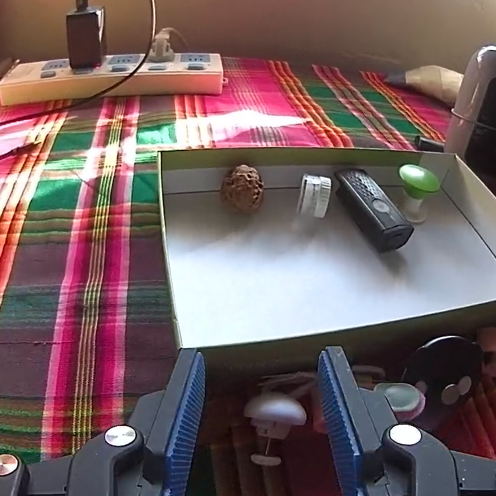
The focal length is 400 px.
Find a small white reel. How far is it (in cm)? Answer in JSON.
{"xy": [314, 196], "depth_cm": 24.9}
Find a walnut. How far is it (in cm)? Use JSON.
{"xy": [240, 186], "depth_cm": 23.9}
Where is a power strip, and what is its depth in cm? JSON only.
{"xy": [111, 76], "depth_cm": 36.2}
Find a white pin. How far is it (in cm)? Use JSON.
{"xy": [273, 416], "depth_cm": 14.5}
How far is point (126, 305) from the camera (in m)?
0.20
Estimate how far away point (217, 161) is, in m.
0.26
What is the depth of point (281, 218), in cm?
26.1
